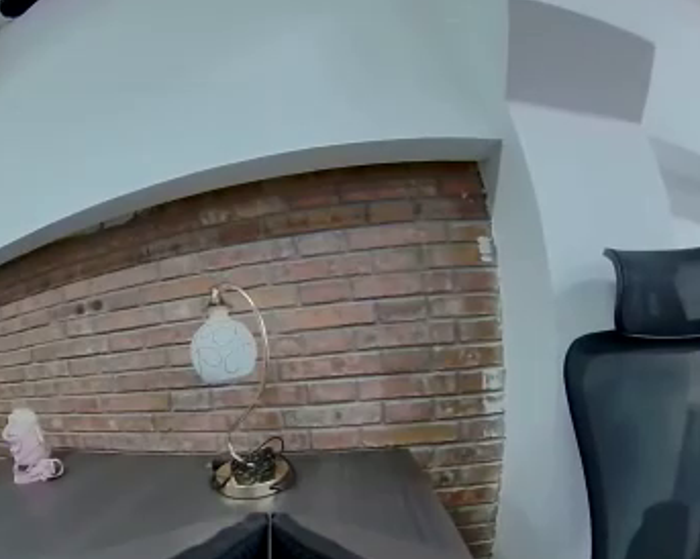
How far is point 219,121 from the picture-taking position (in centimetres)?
64.5

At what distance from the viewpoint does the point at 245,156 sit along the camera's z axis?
0.63m

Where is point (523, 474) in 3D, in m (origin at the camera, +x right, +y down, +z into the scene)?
(0.412, 0.400, 0.580)

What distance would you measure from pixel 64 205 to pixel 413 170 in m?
0.89

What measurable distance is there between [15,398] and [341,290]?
117.6 cm

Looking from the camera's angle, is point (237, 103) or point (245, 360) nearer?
point (245, 360)

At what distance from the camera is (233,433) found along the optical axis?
2.130ft

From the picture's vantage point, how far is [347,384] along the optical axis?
690mm

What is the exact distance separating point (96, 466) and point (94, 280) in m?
0.53

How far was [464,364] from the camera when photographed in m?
0.71

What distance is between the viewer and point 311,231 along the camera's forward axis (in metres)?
0.75

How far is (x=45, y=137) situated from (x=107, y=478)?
3.208 ft

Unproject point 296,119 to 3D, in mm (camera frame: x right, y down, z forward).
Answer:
(-99, -347, 652)

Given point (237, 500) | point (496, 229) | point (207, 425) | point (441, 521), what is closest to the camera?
point (441, 521)

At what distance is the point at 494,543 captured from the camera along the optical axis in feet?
2.05

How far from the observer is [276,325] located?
70.7 cm

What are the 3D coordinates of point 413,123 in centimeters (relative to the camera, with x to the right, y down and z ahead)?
(14.0, -33.0, 66.5)

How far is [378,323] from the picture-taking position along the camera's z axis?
0.72 meters

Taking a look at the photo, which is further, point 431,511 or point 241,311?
point 241,311

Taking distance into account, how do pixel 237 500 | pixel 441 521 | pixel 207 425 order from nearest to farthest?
1. pixel 441 521
2. pixel 237 500
3. pixel 207 425

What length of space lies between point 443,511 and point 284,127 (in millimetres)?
771

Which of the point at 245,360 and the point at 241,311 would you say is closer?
the point at 245,360

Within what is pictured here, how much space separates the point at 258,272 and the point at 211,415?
380 mm
